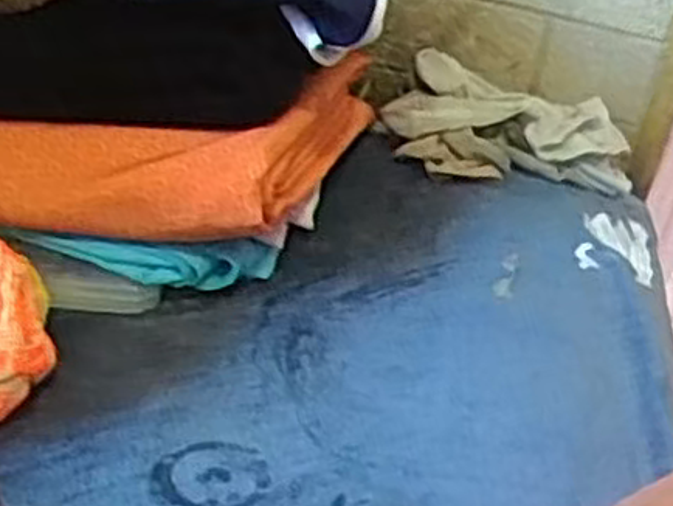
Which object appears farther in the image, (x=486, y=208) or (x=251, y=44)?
(x=486, y=208)

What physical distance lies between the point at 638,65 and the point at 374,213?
1.026 ft

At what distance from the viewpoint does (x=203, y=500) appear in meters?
0.55

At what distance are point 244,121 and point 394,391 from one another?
0.690 feet

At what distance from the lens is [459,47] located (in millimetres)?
979

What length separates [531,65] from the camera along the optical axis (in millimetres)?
968

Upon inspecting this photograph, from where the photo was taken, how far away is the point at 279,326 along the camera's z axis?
2.253ft

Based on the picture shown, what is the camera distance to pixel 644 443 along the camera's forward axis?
0.60 metres

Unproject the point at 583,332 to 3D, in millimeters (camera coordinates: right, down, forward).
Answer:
(169, 54, 696)

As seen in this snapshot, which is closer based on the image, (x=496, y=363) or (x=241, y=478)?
(x=241, y=478)

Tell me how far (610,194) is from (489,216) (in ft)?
0.49

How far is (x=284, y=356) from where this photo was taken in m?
0.66

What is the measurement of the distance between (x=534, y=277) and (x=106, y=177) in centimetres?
29.8

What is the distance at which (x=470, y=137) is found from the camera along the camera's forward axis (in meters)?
0.89

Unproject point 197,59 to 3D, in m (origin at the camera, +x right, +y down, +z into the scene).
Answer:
(-0.085, -0.120, 0.695)

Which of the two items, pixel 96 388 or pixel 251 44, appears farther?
pixel 251 44

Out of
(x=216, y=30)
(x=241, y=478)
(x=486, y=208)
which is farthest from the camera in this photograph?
(x=486, y=208)

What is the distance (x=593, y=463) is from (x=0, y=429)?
32.6 centimetres

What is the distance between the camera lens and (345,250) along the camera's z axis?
766 millimetres

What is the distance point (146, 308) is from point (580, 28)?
492 millimetres

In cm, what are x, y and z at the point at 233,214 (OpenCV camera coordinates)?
(-6.0, -2.2, 65.1)

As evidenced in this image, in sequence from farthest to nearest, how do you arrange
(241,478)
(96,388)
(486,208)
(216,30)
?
(486,208)
(216,30)
(96,388)
(241,478)

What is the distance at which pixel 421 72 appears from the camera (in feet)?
3.18
